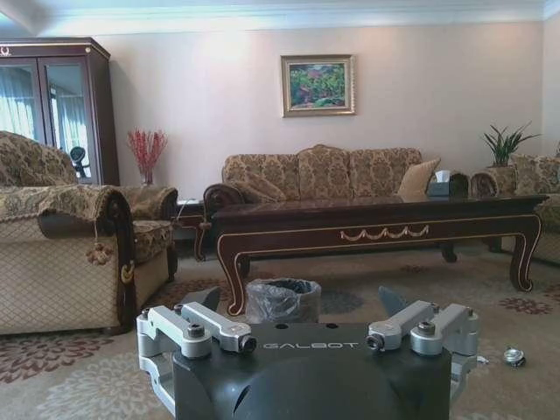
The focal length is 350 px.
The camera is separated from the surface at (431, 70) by 12.3 ft.
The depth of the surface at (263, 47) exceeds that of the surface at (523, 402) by 8.8 ft.
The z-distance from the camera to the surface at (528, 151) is 12.6 ft.
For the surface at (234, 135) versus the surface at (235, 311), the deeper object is the surface at (234, 135).
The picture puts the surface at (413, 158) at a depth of 11.5 ft.
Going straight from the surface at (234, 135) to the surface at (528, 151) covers 10.7 ft.
